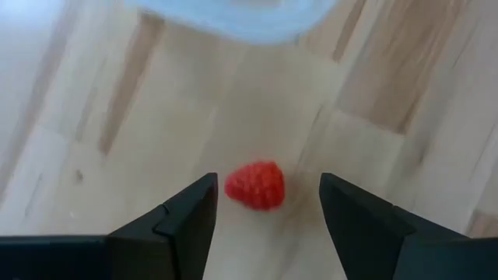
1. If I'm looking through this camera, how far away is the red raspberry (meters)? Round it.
0.12m
